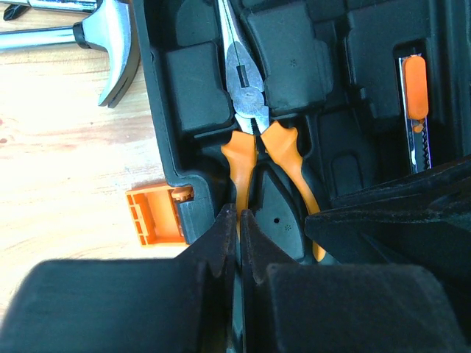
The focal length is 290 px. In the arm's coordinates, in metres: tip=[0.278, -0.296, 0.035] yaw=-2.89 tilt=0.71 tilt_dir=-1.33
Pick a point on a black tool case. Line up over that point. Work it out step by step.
Black tool case: at (326, 54)
Where the gripper would land: (238, 202)
Gap right in the picture ≈ 0.040 m
Gap up in the picture ≈ 0.080 m
Picture right, in the arm's axes = (cos(yaw), sin(yaw)) = (cos(-2.89), sin(-2.89)) = (-0.969, -0.249)
Picture up, in the arm's axes = (-sin(yaw), cos(yaw)) = (0.249, -0.969)
Move = gap right * picture right + gap up * picture up = 0.040 * (-0.969, -0.249) + 0.080 * (0.249, -0.969) = (-0.019, -0.087) m
Target = tip + move = (0.278, -0.296) + (-0.019, -0.087) = (0.259, -0.383) m
Distance to move = sqrt((-0.019)^2 + (-0.087)^2) = 0.089 m
Lined up to begin with (within 0.02 m)? 0.089 >= 0.02, so no
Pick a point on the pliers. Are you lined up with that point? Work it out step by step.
Pliers: at (244, 82)
Where the gripper would land: (238, 202)
Gap right in the picture ≈ 0.001 m
Gap up in the picture ≈ 0.066 m
Picture right, in the arm's axes = (cos(yaw), sin(yaw)) = (cos(-2.89), sin(-2.89)) = (-0.969, -0.249)
Picture up, in the arm's axes = (-sin(yaw), cos(yaw)) = (0.249, -0.969)
Move = gap right * picture right + gap up * picture up = 0.001 * (-0.969, -0.249) + 0.066 * (0.249, -0.969) = (0.015, -0.064) m
Target = tip + move = (0.278, -0.296) + (0.015, -0.064) = (0.293, -0.360) m
Distance to move = sqrt(0.015^2 + (-0.064)^2) = 0.066 m
Lined up (within 0.02 m)? 0.066 >= 0.02, so no
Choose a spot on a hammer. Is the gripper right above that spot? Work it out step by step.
Hammer: at (108, 29)
Where the gripper would land: (238, 202)
Gap right in the picture ≈ -0.067 m
Gap up in the picture ≈ 0.092 m
Picture right, in the arm's axes = (cos(yaw), sin(yaw)) = (cos(-2.89), sin(-2.89)) = (-0.969, -0.249)
Picture up, in the arm's axes = (-sin(yaw), cos(yaw)) = (0.249, -0.969)
Move = gap right * picture right + gap up * picture up = -0.067 * (-0.969, -0.249) + 0.092 * (0.249, -0.969) = (0.088, -0.072) m
Target = tip + move = (0.278, -0.296) + (0.088, -0.072) = (0.366, -0.368) m
Distance to move = sqrt(0.088^2 + (-0.072)^2) = 0.114 m
Lined up (within 0.02 m)? 0.114 >= 0.02, so no
